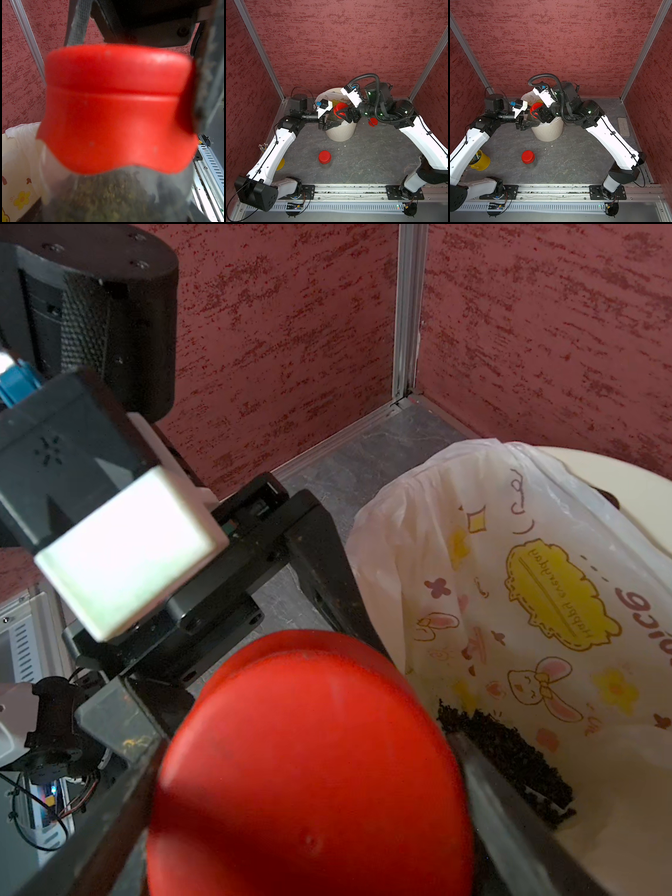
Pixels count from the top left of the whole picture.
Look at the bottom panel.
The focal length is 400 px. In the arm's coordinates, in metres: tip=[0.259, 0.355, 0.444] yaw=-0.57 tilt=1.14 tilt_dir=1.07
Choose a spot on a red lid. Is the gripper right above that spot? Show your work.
Red lid: at (312, 776)
Where the gripper would land: (305, 766)
Error right in the picture ~ 0.005 m
Error up in the picture ~ -0.005 m
Picture right, in the arm's axes = (cos(yaw), sin(yaw)) = (cos(-0.57), sin(-0.57)) = (0.842, -0.540)
Picture up, in the arm's axes = (-sin(yaw), cos(yaw)) = (0.540, 0.842)
Move = error right * picture right + error up * picture up = 0.005 * (0.842, -0.540) + (-0.005) * (0.540, 0.842) = (0.002, -0.007) m
Target = tip + move = (0.259, 0.355) + (0.002, -0.007) = (0.261, 0.348) m
Length of the move = sqrt(0.002**2 + (-0.007)**2) = 0.007 m
Lined up (within 0.02 m)? 0.007 < 0.02, so yes
